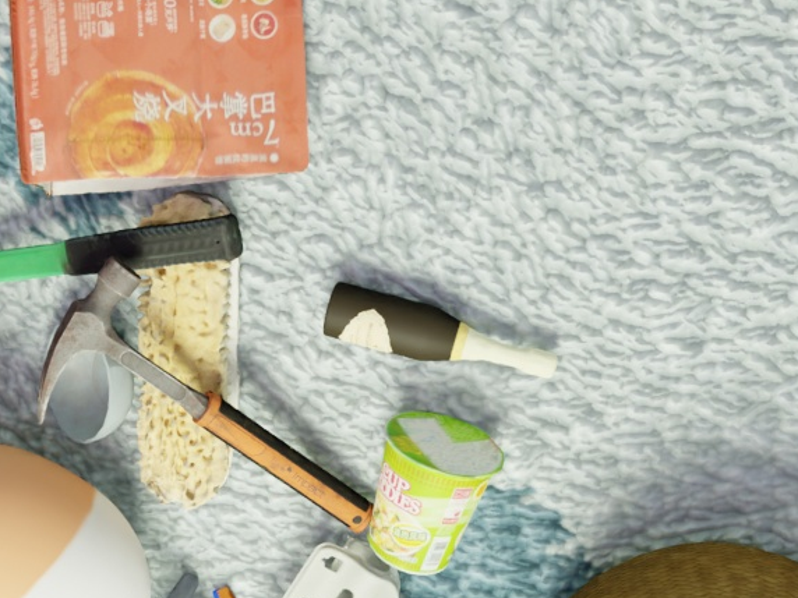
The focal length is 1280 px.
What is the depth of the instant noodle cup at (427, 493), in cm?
104.5
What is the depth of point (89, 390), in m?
1.077
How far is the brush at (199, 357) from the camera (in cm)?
107.3
